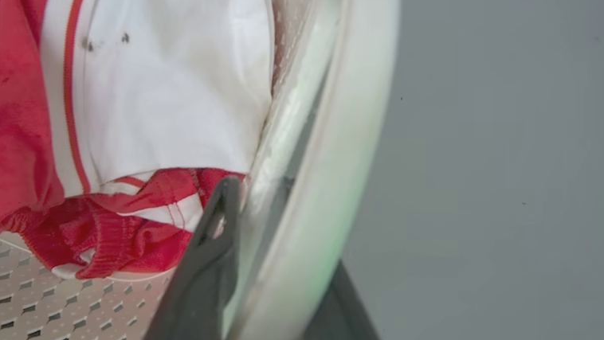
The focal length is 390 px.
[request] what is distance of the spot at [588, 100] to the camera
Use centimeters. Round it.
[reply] about 41 cm
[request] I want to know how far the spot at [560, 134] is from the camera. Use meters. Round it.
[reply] about 0.41 m
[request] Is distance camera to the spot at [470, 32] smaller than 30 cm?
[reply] no
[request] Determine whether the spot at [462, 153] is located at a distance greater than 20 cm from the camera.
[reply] yes
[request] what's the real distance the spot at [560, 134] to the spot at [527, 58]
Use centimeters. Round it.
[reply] about 8 cm
